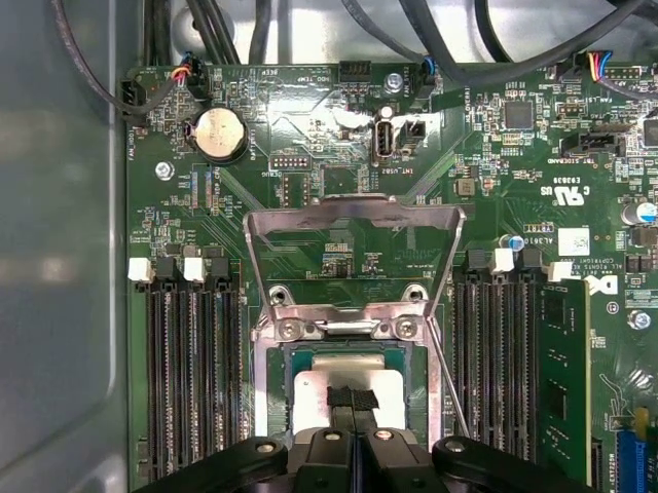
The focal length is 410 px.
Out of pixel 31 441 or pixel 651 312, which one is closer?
pixel 31 441

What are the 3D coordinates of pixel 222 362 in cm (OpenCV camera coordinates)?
(-4.4, 4.5, 16.6)

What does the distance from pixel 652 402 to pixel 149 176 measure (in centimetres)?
23.0

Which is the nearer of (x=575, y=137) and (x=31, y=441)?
(x=31, y=441)

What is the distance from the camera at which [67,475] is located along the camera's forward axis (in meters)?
0.133

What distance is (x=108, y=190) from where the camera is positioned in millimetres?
161

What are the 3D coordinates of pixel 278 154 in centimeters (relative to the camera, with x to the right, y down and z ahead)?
(-2.1, -4.0, 16.9)

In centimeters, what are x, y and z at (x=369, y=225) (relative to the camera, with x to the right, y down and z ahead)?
(1.7, -1.1, 16.8)

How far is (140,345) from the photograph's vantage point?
0.544 feet

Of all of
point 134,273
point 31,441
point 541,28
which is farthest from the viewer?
point 541,28

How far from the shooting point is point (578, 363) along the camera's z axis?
0.139m

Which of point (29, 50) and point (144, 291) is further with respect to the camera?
point (144, 291)

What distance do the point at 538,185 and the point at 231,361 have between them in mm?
147

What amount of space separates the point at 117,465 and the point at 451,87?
0.208 m

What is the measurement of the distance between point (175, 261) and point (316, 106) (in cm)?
8.5

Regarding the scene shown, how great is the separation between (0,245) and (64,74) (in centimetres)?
6.3

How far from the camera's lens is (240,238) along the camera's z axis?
169 millimetres

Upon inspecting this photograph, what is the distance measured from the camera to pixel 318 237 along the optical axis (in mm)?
168

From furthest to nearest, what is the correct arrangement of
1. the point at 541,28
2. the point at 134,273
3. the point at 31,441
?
the point at 541,28
the point at 134,273
the point at 31,441

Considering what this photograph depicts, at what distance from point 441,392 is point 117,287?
0.139m

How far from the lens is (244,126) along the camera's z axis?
16.4 centimetres

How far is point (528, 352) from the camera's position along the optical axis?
165mm

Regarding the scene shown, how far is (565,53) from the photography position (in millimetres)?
161
